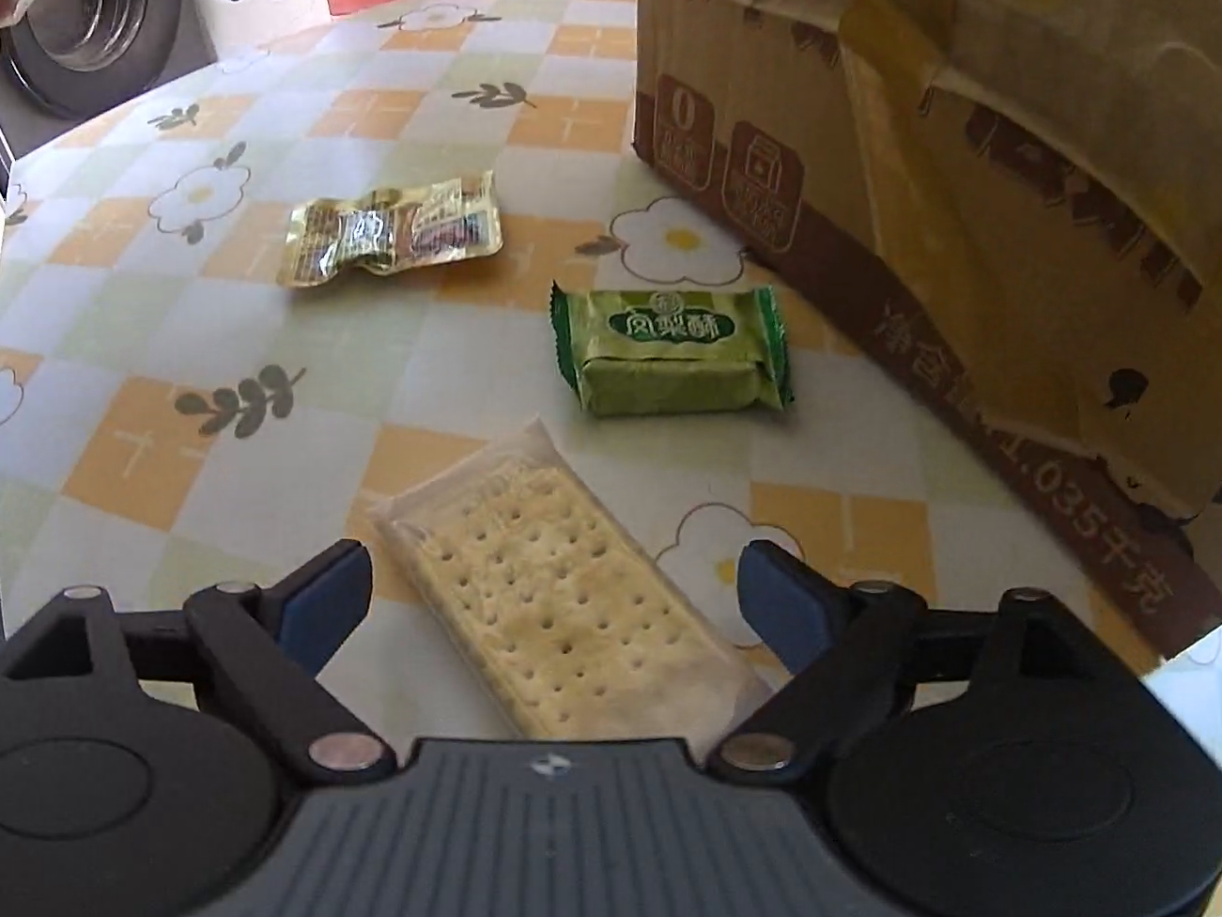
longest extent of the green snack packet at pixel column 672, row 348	3 inches
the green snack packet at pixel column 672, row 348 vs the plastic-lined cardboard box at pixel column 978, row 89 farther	the green snack packet
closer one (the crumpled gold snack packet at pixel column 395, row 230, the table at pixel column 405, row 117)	the crumpled gold snack packet
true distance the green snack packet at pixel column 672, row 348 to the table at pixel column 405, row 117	9 inches
